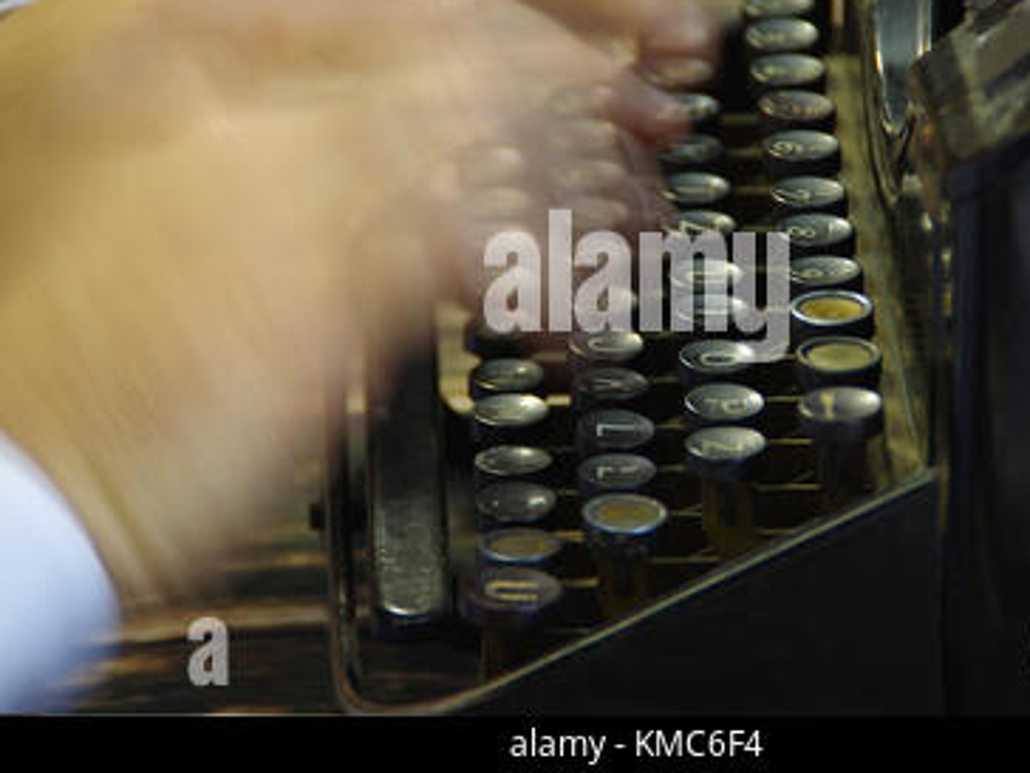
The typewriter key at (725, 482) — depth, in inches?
Roughly 18.0 inches.
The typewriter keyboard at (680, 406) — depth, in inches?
Roughly 20.2 inches.
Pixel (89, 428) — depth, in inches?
Roughly 18.9 inches.
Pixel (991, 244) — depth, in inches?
Roughly 15.7 inches.
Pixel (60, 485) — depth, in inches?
Roughly 18.9 inches.
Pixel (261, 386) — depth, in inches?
Roughly 19.1 inches.
